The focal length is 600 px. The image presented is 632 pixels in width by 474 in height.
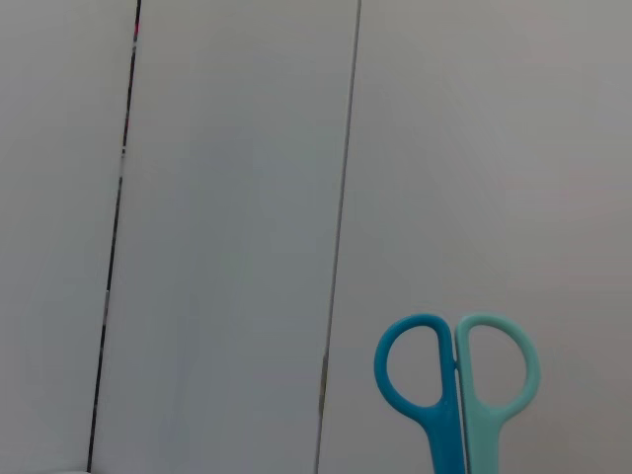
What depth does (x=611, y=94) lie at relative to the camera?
355mm

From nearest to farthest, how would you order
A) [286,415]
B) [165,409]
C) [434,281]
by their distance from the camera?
[434,281] → [286,415] → [165,409]

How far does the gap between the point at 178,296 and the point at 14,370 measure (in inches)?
8.51

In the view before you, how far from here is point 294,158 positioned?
52.9cm

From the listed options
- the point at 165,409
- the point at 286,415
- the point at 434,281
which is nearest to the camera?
the point at 434,281

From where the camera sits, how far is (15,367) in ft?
2.223

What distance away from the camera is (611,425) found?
33.0cm

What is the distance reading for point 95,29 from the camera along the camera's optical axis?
0.698m

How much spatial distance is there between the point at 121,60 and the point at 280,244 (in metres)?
0.356

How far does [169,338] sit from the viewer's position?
639mm

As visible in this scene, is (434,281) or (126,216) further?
(126,216)

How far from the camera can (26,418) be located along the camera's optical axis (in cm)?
69.1

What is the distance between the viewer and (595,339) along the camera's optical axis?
341 mm

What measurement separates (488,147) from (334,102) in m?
0.152

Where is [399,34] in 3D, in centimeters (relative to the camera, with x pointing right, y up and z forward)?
(6.0, 15.8, 46.5)

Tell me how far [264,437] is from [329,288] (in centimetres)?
15.1

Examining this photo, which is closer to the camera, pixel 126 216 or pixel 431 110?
pixel 431 110

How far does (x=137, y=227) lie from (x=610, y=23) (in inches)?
20.78

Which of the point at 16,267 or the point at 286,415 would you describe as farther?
the point at 16,267

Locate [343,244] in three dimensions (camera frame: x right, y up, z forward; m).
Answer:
(0.017, -0.005, 0.481)

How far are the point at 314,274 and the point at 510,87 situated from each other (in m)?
0.209

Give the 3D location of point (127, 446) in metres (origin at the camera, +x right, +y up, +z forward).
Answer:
(-0.220, -0.236, 0.683)

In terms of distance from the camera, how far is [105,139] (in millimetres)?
719
